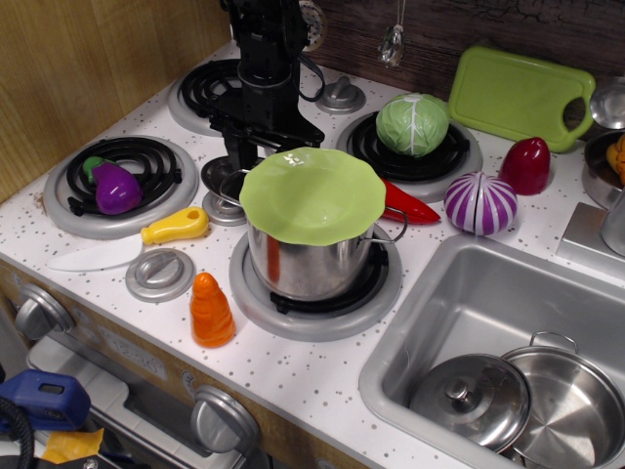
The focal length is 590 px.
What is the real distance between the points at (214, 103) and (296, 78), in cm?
7.1
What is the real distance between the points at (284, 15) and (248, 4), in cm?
3.9
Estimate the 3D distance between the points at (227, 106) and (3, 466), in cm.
30.8
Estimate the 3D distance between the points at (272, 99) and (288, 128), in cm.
3.3
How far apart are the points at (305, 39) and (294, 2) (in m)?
0.049
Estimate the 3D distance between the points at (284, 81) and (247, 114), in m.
0.048
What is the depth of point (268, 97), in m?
0.444
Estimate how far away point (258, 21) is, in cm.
42.1
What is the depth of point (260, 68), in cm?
42.8
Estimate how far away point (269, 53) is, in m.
0.414
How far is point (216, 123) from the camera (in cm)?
50.0
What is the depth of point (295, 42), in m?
0.420
